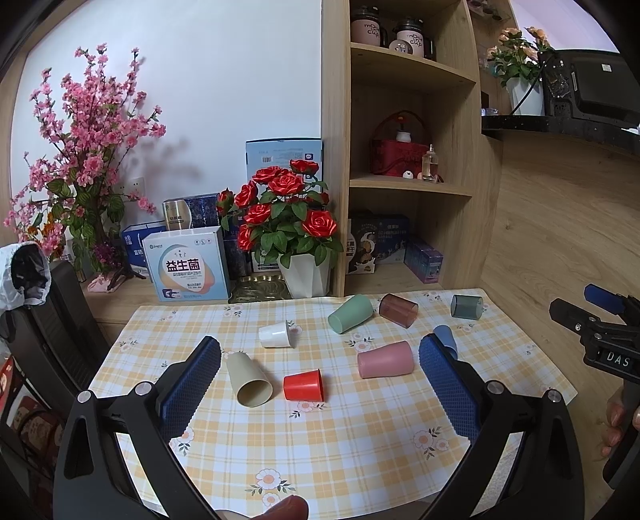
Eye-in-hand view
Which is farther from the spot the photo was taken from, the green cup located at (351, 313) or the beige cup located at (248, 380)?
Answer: the green cup
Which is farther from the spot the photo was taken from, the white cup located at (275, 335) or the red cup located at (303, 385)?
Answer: the white cup
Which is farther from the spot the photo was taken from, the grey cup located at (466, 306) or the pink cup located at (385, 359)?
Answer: the grey cup
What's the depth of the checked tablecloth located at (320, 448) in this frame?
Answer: about 0.324 m
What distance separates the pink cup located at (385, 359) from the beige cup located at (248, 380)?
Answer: about 0.259 m
